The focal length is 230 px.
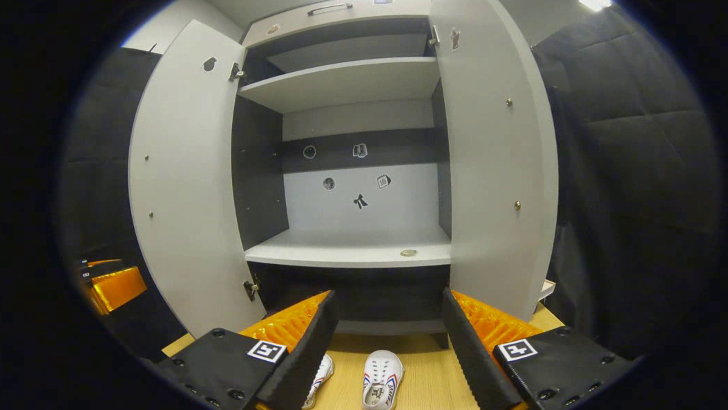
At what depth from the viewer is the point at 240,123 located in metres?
0.449

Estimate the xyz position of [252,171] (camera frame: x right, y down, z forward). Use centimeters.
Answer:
(-29.7, -9.6, 52.6)

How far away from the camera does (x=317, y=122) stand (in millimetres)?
659

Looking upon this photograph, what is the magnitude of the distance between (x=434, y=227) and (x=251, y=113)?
629 millimetres

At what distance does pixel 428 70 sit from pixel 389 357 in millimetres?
723

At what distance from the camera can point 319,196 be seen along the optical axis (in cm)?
69.7

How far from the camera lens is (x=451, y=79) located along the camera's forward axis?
0.877 ft

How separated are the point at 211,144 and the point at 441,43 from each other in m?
0.487

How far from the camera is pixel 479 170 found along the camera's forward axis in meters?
0.219

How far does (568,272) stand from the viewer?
2.045ft

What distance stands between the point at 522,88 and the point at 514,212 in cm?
10.9

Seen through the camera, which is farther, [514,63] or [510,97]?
[510,97]

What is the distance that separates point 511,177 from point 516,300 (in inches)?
4.57

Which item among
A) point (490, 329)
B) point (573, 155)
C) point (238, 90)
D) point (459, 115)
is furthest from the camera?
point (573, 155)

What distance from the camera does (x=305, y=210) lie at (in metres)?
0.711

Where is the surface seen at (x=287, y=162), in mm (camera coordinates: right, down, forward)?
(-257, -156, 693)

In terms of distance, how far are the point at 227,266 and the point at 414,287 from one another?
18.57 inches

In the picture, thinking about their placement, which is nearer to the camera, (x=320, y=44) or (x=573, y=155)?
(x=320, y=44)

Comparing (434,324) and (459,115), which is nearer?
(459,115)

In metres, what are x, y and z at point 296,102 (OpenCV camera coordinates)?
(-0.209, -0.339, 0.571)

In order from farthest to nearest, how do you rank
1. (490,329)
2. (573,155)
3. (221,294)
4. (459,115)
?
(573,155)
(221,294)
(459,115)
(490,329)

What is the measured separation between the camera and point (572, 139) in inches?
21.79

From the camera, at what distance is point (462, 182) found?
28.7 cm
